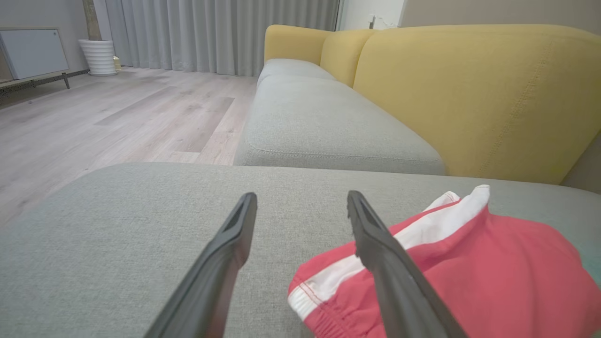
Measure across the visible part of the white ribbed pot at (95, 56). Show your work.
Real size ≈ 27.2 cm
Edges: (86, 58), (112, 55)
Size in the image = √((112 − 86)² + (58 − 55)²) = 26 px
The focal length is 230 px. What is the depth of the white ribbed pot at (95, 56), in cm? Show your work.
Distance from the camera = focal length × real size / size in the image = 230 × 27.2 / 26 = 240.6 cm
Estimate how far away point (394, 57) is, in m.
1.004
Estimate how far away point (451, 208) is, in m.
0.264
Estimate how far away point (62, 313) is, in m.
0.162
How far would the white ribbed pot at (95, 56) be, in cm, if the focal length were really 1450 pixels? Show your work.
Distance from the camera = focal length × real size / size in the image = 1450 × 27.2 / 26 = 1516.9 cm
